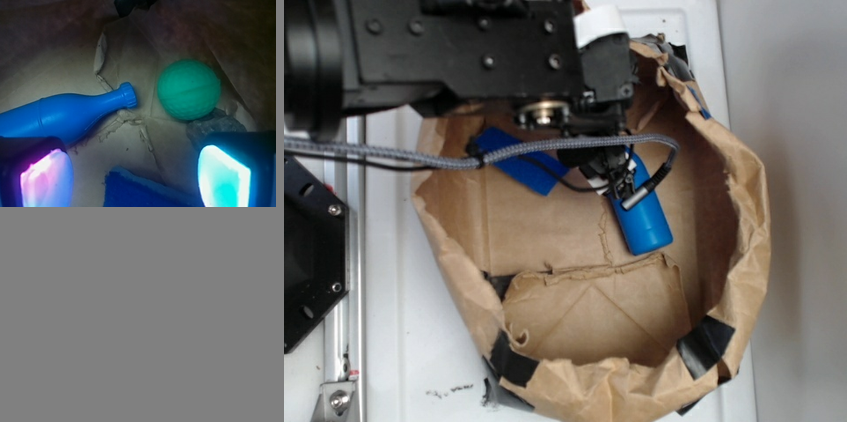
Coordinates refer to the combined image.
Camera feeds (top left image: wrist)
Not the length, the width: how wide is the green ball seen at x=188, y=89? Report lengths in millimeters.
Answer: 40 mm
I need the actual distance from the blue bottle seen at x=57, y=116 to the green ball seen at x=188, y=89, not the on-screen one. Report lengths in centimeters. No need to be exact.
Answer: 8 cm
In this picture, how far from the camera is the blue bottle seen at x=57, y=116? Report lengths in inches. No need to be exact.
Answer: 4 in
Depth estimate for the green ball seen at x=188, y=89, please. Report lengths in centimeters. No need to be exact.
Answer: 10 cm
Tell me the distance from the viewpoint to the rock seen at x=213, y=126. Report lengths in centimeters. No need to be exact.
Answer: 10 cm
